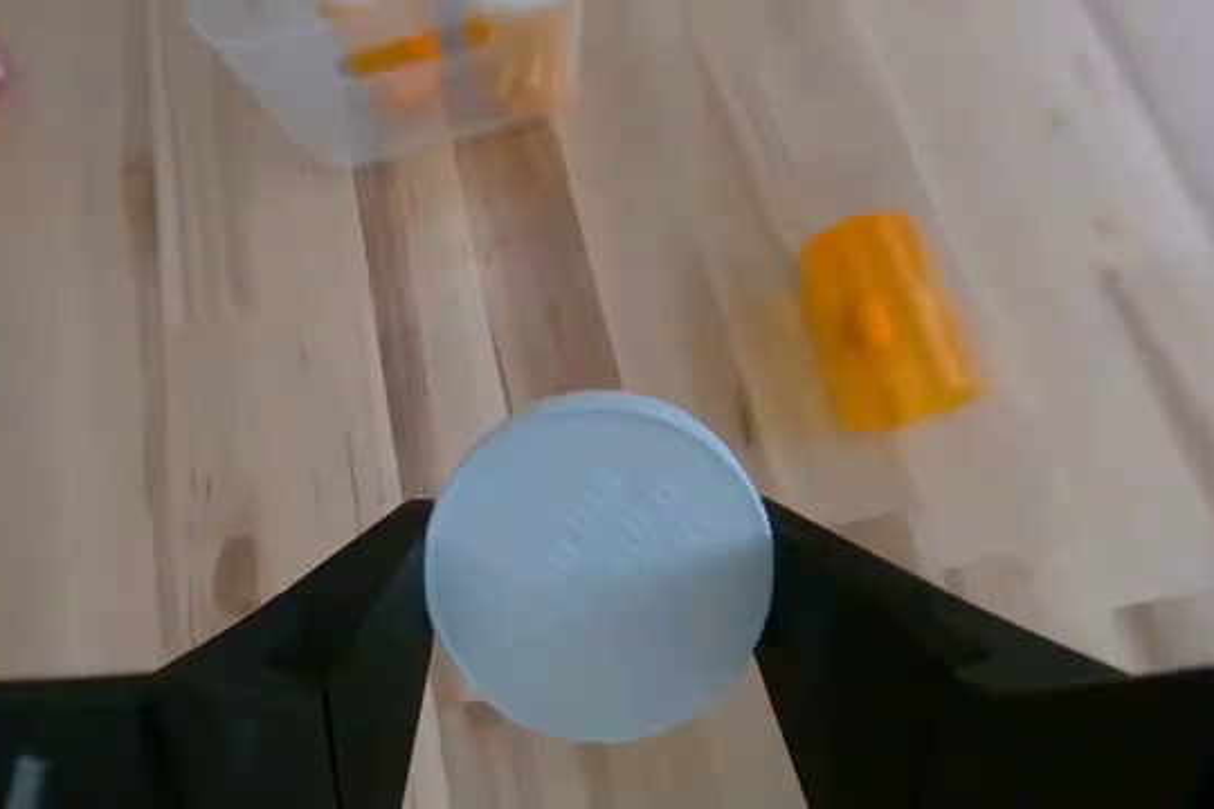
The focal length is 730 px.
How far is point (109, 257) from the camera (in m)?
0.312
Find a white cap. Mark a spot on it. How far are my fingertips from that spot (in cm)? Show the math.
Where the fingertips would meet: pixel (597, 527), depth ≈ 10.9 cm
White cap: pixel (599, 562), depth ≈ 9.2 cm
Forward = object depth − fingertip depth = 9.2 − 10.9 = -1.7 cm
Right of the fingertips ≈ -0.1 cm
Down from the fingertips ≈ 0.2 cm
Straight-line distance = √(forward² + right² + down²) = √((-1.7)² + (-0.1)² + 0.2²) = 1.7 cm
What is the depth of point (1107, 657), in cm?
23.0
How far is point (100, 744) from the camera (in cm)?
3.5
